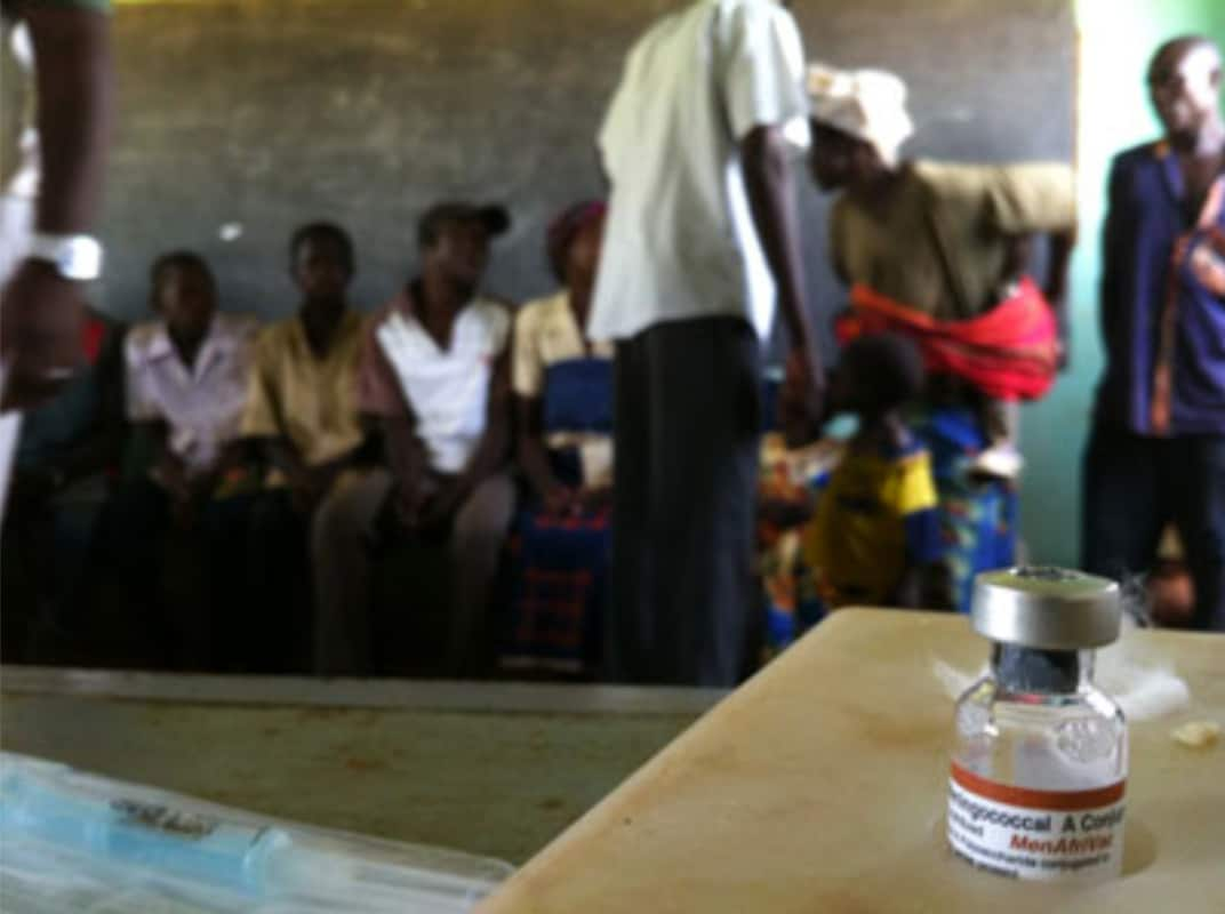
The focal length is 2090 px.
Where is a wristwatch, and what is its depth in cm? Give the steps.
Position in the image: (69, 255)
Endpoints: (30, 242), (101, 265)
Size in the image = √((101 - 30)² + (265 - 242)²) = 75 px
Actual size ≈ 6.0 cm
Depth = focal length × actual size / size in the image = 2090 × 6.0 / 75 = 167.2 cm
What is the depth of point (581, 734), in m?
1.433
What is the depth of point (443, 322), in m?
2.246
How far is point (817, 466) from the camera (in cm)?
209.1
